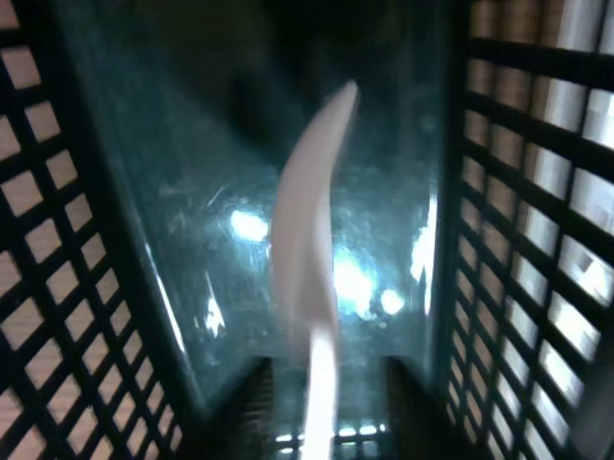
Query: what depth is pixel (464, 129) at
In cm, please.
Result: Roughly 11.0 cm.
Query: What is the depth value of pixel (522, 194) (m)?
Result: Roughly 0.085 m.
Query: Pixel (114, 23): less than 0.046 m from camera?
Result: No.
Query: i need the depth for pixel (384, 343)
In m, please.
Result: Roughly 0.162 m.
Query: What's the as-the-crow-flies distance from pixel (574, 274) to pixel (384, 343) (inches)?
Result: Roughly 3.9 in.
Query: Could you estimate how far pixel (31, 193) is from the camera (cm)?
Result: Roughly 9.6 cm.
